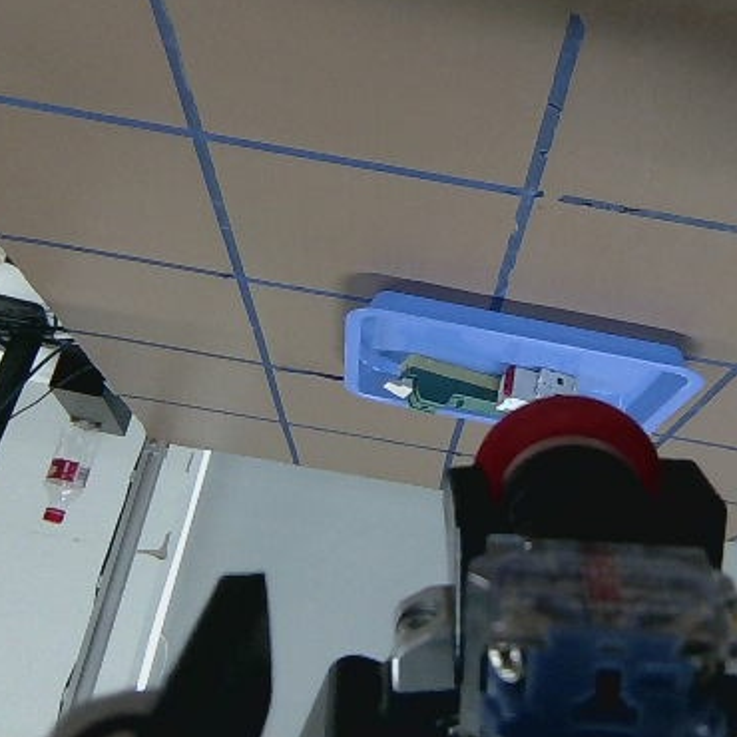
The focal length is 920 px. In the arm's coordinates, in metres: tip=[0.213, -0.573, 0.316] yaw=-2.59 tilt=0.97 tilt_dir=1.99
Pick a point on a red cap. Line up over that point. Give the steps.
Red cap: at (560, 421)
Spot straight below the gripper: (537, 520)
Error right in the picture ≈ 0.002 m
Error up in the picture ≈ -0.013 m (measured parallel to the ground, though from here the point appears above the landing spot)
Picture right, in the arm's axes = (cos(yaw), sin(yaw)) = (cos(-2.59), sin(-2.59)) = (-0.852, -0.524)
Picture up, in the arm's axes = (-sin(yaw), cos(yaw)) = (0.524, -0.852)
Move = error right × picture right + error up × picture up = 0.002 × (-0.852, -0.524) + (-0.013) × (0.524, -0.852) = (-0.009, 0.010) m
Goal = tip + move = (0.213, -0.573) + (-0.009, 0.010) = (0.204, -0.563) m
Length of the move = √((-0.009)² + 0.010²) = 0.013 m
Lined up already (within 0.02 m)? 0.013 < 0.02, so yes
